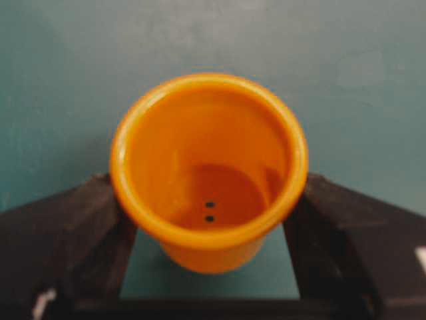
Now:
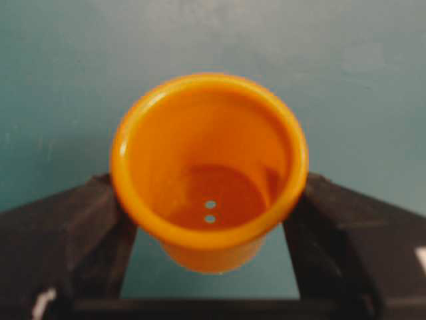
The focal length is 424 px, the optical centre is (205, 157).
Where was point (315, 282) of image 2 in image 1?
on the gripper
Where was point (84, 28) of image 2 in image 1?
[36, 50]
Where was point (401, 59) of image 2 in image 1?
[400, 56]
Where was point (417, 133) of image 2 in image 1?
out of view
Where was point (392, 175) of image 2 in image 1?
[403, 194]
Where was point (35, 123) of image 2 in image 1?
out of view
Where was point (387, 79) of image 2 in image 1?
[386, 82]
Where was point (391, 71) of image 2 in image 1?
[390, 72]
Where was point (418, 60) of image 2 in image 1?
[420, 56]
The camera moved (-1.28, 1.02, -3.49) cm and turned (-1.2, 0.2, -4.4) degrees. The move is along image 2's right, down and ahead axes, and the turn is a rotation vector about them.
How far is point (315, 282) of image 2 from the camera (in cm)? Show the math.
Match in image 1: it moves with the camera, so can't triangulate
Estimated depth ≈ 11.3 cm
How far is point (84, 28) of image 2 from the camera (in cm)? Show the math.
Match in image 1: (36, 50)
Lens distortion: small
With the camera's turn undone = (36, 50) rotated by (1.2, -0.2, 4.4) degrees = (42, 28)
Shift in x = 42 − 84 = -42 px
Pixels from centre = 42 − 205 = -163 px
Depth = (focal length × move right − pixels from centre × move ahead) / shift = (424 × (-1.28) − (-163) × (-3.49)) / (-42) = (-542.72 − 568.87) / (-42) = -1111.59 / (-42) = 26.5 cm
